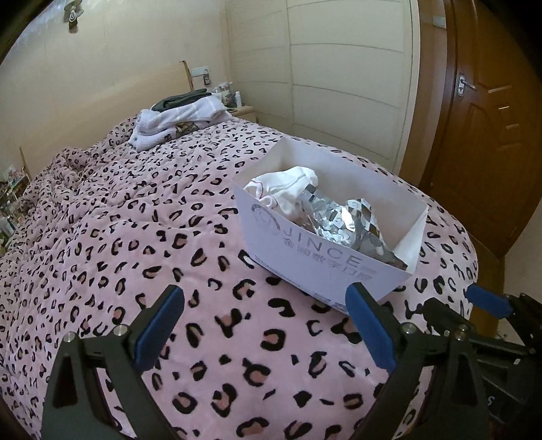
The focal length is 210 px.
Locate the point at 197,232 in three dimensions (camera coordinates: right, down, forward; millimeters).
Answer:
(-130, 11, 386)

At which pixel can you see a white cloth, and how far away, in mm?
(288, 190), 225 mm

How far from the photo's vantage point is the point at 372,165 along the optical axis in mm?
526

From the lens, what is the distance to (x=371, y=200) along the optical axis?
23.6cm

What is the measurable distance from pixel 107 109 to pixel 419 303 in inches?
77.69

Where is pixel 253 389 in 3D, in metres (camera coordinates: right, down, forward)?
(-0.014, 0.205, 0.204)

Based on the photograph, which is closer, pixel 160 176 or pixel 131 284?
pixel 131 284

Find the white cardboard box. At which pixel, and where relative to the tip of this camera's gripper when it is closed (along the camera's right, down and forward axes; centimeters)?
(305, 267), offset (4.6, 1.3, 10.3)

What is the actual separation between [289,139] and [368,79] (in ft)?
3.125

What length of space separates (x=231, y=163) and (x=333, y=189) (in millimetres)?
392

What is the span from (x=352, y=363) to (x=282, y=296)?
14.5 cm

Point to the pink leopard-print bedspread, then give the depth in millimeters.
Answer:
(112,257), 362 millimeters

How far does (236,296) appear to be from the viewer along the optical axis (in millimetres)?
297

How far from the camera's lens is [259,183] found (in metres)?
0.199

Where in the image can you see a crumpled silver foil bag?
(342, 220)

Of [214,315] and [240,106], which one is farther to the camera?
[240,106]

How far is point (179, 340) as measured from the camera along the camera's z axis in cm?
24.6

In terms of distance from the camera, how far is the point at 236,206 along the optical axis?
42.6cm

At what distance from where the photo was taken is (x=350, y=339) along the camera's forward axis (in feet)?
0.796

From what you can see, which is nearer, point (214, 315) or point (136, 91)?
point (214, 315)

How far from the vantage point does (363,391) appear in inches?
7.25
